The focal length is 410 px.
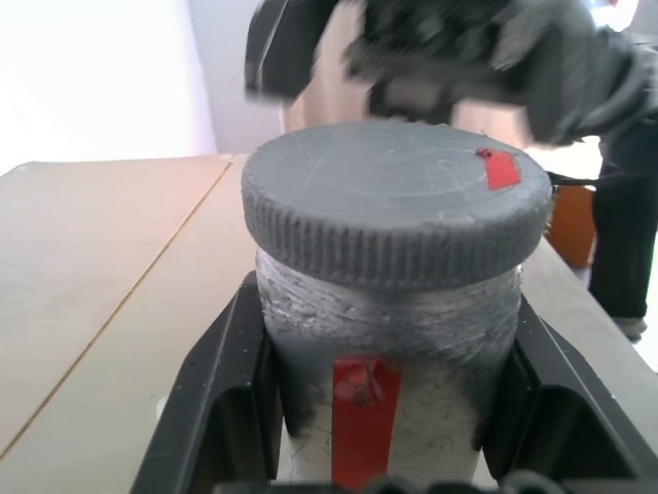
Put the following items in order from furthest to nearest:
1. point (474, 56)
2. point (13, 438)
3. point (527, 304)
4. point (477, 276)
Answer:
point (13, 438) → point (474, 56) → point (527, 304) → point (477, 276)

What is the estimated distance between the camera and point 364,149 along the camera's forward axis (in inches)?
2.70

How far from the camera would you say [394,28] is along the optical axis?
4.58 inches

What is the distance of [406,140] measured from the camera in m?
0.072

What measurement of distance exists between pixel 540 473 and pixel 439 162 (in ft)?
0.171

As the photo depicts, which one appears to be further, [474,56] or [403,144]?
[474,56]

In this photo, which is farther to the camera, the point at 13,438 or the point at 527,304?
the point at 13,438

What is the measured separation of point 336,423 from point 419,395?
0.014 metres

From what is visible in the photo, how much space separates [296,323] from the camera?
6.1 centimetres

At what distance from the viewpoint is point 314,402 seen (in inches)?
2.60

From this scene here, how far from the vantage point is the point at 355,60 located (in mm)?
120

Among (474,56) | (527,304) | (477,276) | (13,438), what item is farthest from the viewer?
(13,438)

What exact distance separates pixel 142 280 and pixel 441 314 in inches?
15.04

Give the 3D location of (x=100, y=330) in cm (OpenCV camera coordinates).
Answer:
(-18.7, 6.6, 32.5)

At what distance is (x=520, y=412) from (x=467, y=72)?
0.093m

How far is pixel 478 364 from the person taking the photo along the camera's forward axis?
6.2 cm

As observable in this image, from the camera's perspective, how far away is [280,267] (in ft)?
0.193

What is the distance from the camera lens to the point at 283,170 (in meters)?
0.062

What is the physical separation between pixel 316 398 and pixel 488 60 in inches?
3.98

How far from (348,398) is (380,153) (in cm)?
3.9

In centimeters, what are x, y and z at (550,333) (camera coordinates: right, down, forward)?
(3.8, 1.5, 6.9)

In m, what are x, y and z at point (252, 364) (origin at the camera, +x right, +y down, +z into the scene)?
(-0.012, 0.018, 0.062)

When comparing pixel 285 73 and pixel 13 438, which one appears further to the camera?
pixel 13 438
